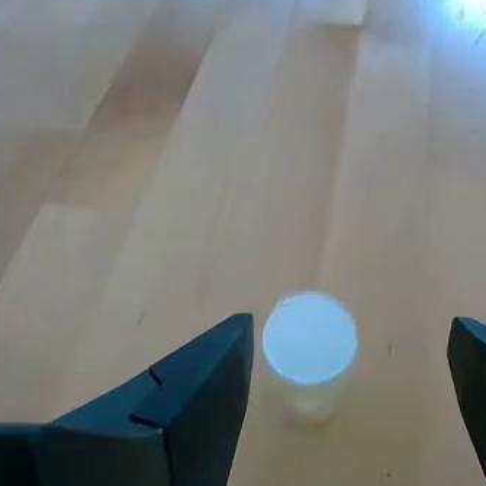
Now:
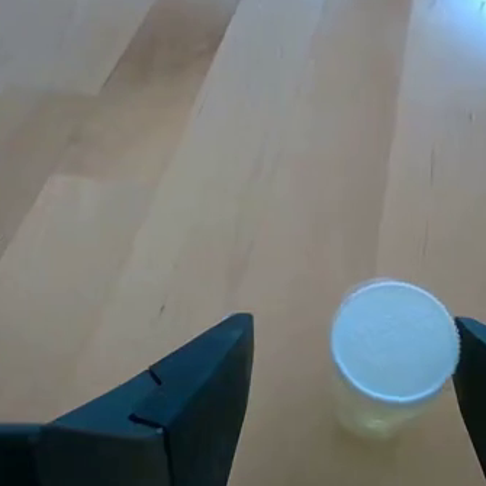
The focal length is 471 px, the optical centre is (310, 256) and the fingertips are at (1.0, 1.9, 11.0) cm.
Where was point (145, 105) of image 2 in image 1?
[124, 141]
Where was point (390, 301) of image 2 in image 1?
[303, 309]
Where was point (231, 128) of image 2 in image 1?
[199, 161]
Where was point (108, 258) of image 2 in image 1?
[93, 279]
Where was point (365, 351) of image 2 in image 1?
[287, 348]
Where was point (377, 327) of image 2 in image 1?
[293, 331]
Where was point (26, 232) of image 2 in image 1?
[22, 257]
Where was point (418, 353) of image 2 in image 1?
[321, 349]
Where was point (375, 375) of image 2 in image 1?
[297, 367]
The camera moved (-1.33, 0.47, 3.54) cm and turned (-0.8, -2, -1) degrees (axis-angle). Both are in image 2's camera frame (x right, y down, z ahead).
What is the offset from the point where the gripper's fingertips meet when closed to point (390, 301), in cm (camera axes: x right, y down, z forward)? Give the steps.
In image 1: (303, 309)
Lens distortion: small
Corrected for the turn = (303, 309) rotated by (0.8, 2, 1) degrees = (319, 302)
Disparity in x = 319 - 390 = -71 px
Pixels from centre = 319 - 310 = 9 px
Depth = (focal length * move right - pixels from centre * move ahead) / disparity = (471 * (-1.33) - 9 * 3.54) / (-71) = (-626.43 - 31.86) / (-71) = -658.29 / (-71) = 9.3 cm
Right of the camera = (x - centre x) * depth / focal length = (390 - 310) * 9.3 / 471 = 1.6 cm
Down from the camera = (y - centre y) * depth / focal length = (301 - 256) * 9.3 / 471 = 0.9 cm
Offset = (right, down, depth) - fingertips = (1.6, 0.9, 9.3) - (1.0, 1.9, 11.0) = (0.6, -1.0, -1.7) cm
If I closed now, would that point be between the fingertips? maybe
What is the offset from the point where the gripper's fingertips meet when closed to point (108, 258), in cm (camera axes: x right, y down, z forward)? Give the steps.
In image 1: (93, 279)
Lens distortion: small, but the shift is too small to rely on once the turn is undone
Depth ≈ 17.9 cm
Right of the camera = (x - centre x) * depth / focal length = (108 - 310) * 17.9 / 471 = -7.7 cm
Down from the camera = (y - centre y) * depth / focal length = (258 - 256) * 17.9 / 471 = 0.1 cm
Offset = (right, down, depth) - fingertips = (-7.7, 0.1, 17.9) - (1.0, 1.9, 11.0) = (-8.7, -1.8, 6.9) cm
If I closed now, would that point be between the fingertips? no
